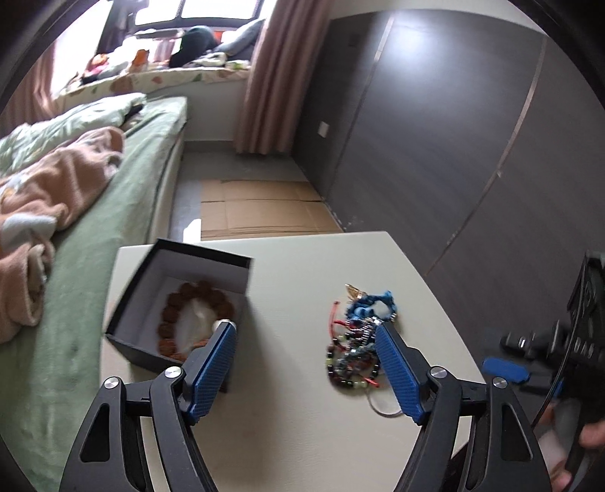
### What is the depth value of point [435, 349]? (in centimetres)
The camera is 25.1 centimetres from point [435, 349].

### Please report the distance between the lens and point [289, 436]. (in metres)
Roughly 0.157 metres from the viewpoint.

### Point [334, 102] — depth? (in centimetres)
It's about 106.4 centimetres away.

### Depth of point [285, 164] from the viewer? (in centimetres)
It's about 156.4 centimetres away.

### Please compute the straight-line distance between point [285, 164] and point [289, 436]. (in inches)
Around 65.1 inches.

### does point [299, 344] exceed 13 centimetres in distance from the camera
yes

